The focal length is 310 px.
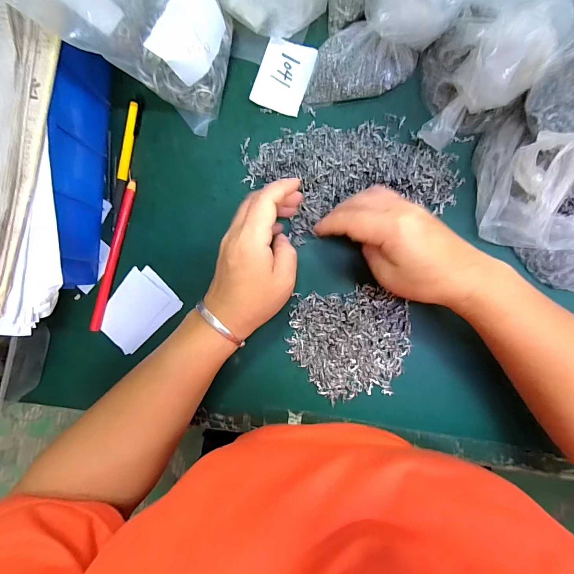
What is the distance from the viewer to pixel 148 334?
318mm

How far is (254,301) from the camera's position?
0.788 feet

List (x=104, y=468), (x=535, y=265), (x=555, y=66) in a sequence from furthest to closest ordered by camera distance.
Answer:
(x=535, y=265)
(x=555, y=66)
(x=104, y=468)

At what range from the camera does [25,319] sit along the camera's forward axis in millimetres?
236

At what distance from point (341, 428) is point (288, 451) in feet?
0.264

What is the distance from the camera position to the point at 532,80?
245 mm

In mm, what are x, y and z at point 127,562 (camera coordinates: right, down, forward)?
(-75, 130, 147)

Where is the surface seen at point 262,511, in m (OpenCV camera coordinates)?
(-0.014, 0.123, 0.172)

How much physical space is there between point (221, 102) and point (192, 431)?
0.419 meters

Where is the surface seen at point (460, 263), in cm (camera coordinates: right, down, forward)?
(12.7, -1.7, 22.9)

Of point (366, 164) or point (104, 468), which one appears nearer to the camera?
point (104, 468)

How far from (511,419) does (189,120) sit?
43.1 cm

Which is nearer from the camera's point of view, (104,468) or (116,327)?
(104,468)

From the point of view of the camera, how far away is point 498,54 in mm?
236

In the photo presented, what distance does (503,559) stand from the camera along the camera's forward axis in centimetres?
15.9

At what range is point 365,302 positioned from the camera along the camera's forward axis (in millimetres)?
298

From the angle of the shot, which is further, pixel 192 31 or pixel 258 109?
pixel 258 109

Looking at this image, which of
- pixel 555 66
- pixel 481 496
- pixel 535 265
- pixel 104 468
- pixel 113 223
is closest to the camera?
pixel 481 496

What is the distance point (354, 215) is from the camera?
0.817 ft

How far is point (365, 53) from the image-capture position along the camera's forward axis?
28.8 cm

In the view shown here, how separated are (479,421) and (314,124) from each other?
32.9cm

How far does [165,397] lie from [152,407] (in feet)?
0.035

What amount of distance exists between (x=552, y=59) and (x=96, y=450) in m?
0.450
